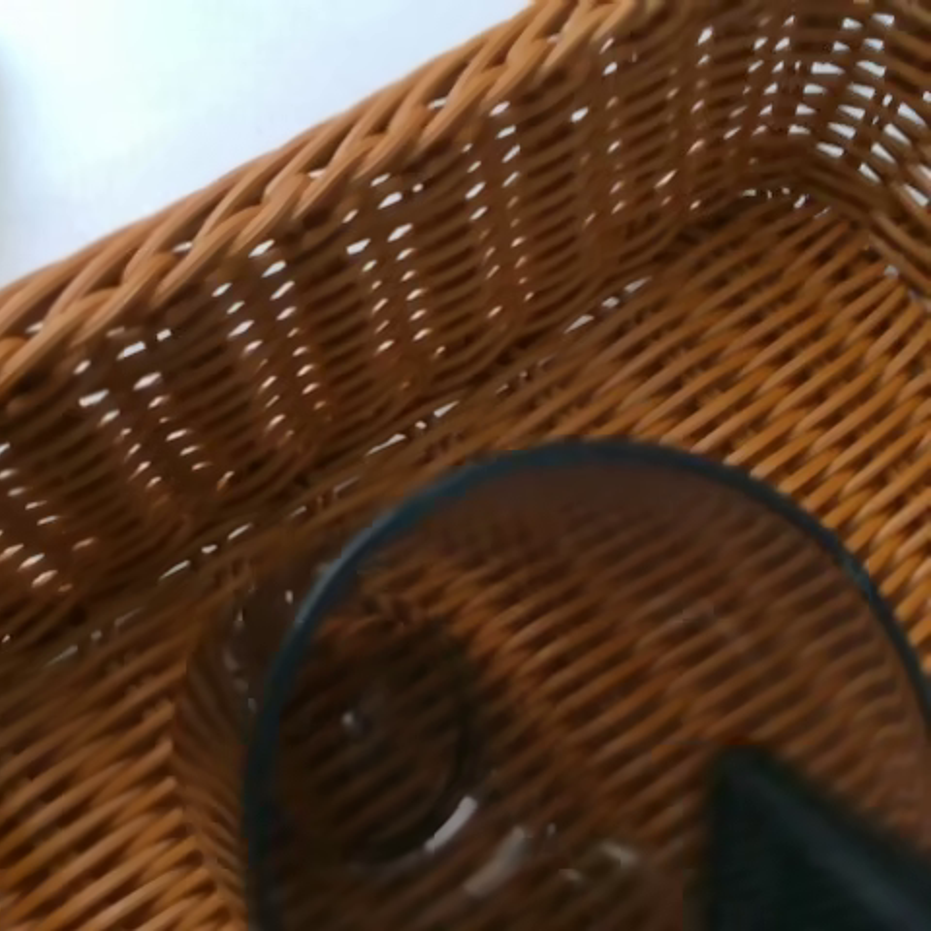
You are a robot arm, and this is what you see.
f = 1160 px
Hey, is the basket at (x=76, y=507) within 6 cm of your fingertips right now? Yes or no? no
